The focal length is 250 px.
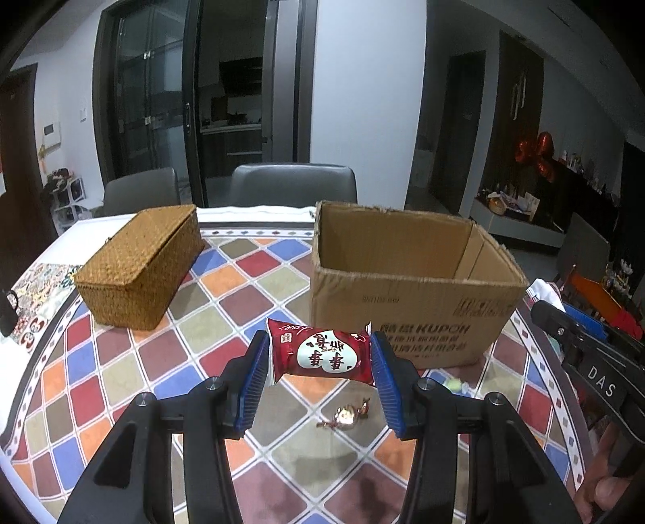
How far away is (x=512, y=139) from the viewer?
1.588 metres

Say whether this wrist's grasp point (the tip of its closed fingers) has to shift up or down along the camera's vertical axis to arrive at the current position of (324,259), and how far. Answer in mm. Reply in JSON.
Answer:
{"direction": "up", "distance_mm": 55}

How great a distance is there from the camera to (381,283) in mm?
191

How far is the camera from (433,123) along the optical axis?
2729 millimetres

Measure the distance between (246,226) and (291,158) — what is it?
0.950 m

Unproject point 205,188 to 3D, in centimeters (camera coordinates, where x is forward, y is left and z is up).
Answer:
(148.4, 77.3, 57.8)

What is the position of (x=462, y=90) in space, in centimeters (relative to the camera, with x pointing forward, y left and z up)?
(196.9, -170.3, 218.8)

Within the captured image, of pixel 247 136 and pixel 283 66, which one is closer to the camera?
pixel 283 66

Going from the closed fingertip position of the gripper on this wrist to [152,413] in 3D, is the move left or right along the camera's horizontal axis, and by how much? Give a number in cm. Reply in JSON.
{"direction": "left", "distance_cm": 5.1}

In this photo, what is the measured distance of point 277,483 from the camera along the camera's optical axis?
0.171 m

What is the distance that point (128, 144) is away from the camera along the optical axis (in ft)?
3.862

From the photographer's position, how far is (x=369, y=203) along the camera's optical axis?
1406 mm

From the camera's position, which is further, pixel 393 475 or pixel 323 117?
pixel 323 117

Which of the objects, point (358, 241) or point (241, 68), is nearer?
point (358, 241)

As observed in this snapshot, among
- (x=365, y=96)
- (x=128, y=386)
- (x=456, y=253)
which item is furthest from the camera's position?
(x=365, y=96)

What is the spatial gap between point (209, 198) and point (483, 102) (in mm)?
3129

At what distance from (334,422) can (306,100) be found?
1.326 m

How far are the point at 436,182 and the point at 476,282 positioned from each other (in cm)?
344.2

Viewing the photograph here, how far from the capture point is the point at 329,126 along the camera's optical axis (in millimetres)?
1127

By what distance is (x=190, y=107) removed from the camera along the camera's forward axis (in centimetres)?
107.5

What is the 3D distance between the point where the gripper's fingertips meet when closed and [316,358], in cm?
2.9

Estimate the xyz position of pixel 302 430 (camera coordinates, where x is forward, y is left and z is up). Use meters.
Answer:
(0.219, 0.018, -0.161)

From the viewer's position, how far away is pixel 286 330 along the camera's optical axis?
0.111 metres

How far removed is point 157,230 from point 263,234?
0.234 m

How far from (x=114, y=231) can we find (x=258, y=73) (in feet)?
10.265

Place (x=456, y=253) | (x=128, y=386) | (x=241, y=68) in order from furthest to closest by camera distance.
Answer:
(x=241, y=68)
(x=456, y=253)
(x=128, y=386)

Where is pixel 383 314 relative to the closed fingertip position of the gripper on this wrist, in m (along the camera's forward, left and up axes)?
(0.081, -0.056, -0.001)
